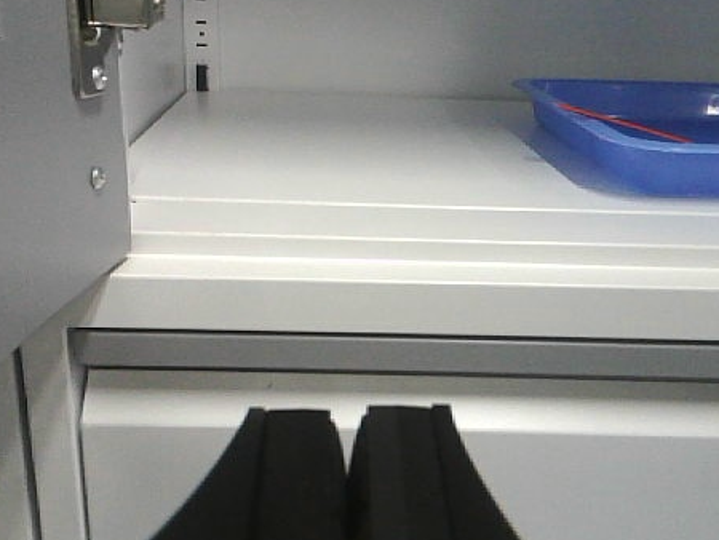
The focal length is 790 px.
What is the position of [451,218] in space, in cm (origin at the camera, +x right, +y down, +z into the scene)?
(4.4, -2.5, 37.9)

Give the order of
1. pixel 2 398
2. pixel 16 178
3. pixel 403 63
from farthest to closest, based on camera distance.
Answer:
pixel 403 63 > pixel 2 398 > pixel 16 178

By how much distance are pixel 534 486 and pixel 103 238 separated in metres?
0.21

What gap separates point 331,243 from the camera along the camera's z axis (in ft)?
1.10

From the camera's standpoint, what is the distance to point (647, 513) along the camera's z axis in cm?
35.7

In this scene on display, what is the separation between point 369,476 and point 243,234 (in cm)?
26.4

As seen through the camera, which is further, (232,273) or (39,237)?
(232,273)

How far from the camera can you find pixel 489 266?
1.110 ft

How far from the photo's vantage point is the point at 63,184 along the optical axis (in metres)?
0.27

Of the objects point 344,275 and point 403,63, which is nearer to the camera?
point 344,275

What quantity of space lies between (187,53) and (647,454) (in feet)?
1.74

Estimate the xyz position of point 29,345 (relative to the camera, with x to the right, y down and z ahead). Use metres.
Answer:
(-0.133, 0.031, 0.319)

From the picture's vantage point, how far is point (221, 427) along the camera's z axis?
13.32 inches

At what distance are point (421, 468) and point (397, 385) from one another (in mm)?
245

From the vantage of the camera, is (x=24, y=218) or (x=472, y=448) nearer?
(x=24, y=218)

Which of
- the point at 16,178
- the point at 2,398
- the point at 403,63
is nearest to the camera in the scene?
the point at 16,178

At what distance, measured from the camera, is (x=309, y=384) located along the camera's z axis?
0.34 meters

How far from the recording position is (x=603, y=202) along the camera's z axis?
419 millimetres

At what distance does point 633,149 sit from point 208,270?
234 millimetres

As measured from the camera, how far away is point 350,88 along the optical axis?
28.63 inches

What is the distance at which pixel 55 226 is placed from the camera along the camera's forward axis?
26.3 cm

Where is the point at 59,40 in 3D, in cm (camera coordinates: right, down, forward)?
(-9.8, -7.5, 25.7)

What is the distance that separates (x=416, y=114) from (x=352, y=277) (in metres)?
0.35
